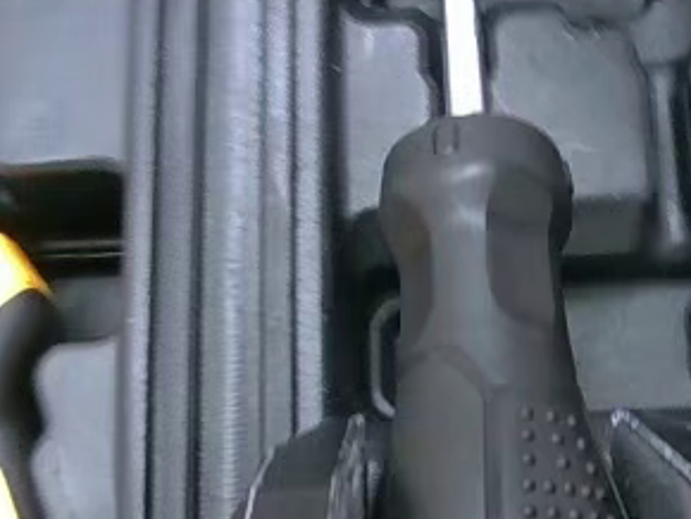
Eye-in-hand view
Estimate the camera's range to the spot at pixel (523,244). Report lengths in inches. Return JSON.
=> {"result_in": 3.6}
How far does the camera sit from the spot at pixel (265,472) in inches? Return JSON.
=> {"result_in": 3.0}
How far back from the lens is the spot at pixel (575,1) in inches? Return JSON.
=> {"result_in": 5.5}
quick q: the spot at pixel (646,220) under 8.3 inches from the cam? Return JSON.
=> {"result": true}
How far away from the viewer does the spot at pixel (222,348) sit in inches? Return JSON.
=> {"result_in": 4.4}
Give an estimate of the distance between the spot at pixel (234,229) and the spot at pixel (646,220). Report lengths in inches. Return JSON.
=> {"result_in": 2.1}
